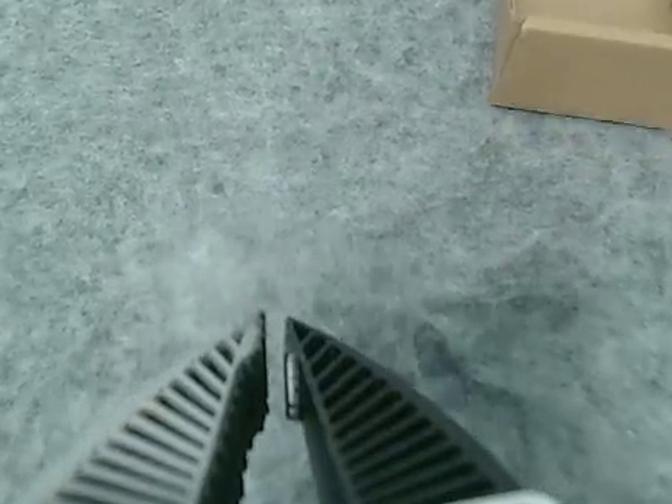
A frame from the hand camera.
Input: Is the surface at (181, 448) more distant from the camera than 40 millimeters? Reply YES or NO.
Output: YES
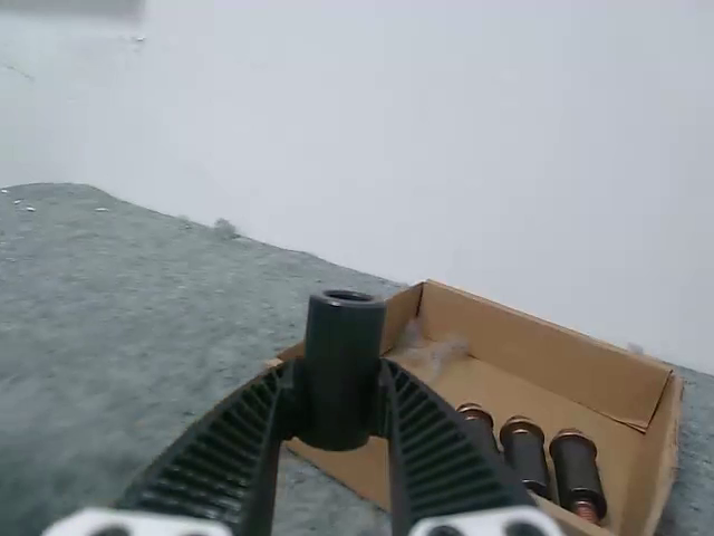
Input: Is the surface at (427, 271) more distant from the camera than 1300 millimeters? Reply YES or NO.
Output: NO
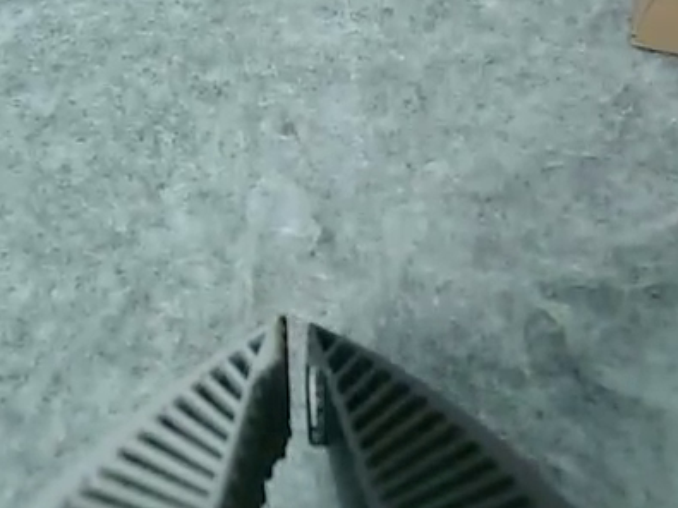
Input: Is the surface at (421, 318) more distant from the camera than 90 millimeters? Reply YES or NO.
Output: YES
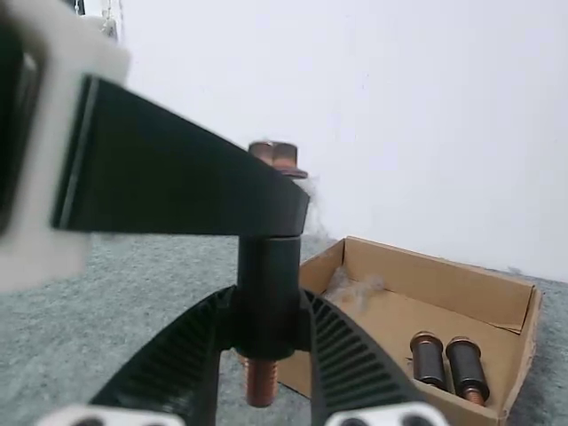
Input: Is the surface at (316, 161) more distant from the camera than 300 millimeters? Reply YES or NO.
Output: YES
